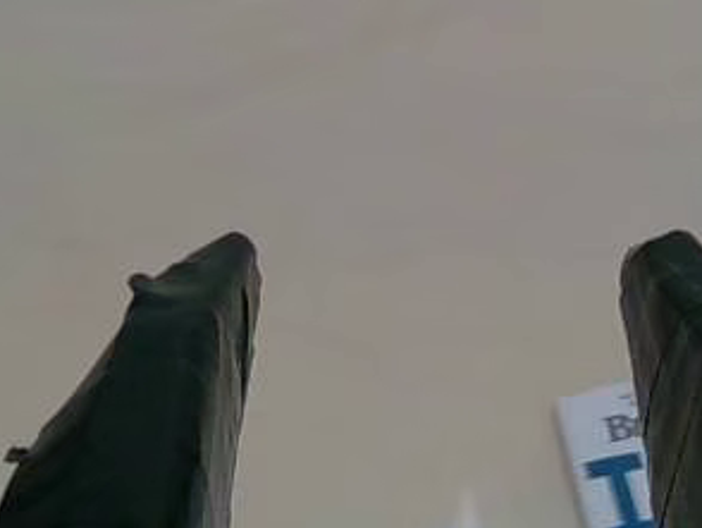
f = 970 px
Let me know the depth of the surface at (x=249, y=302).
Roughly 10.1 cm.
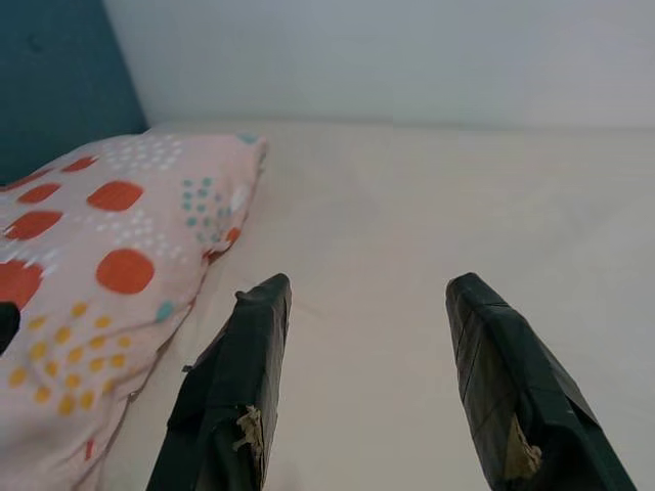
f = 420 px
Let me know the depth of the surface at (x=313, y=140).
Roughly 85.8 cm.
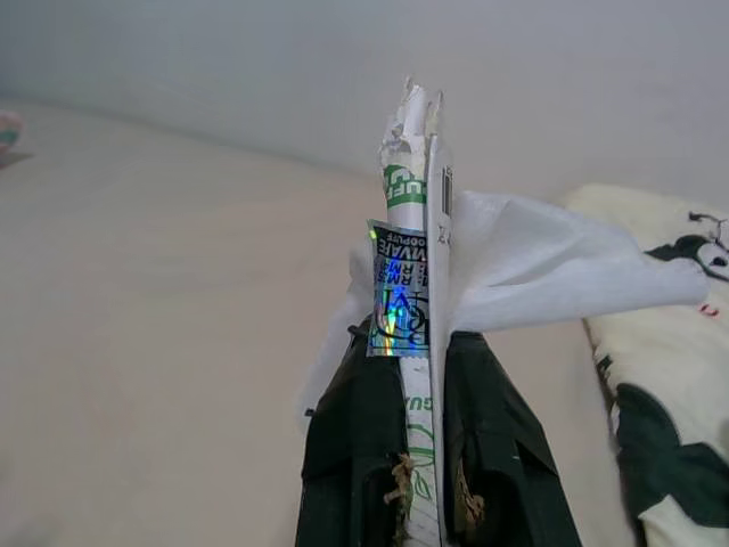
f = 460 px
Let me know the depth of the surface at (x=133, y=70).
Roughly 89.9 cm.
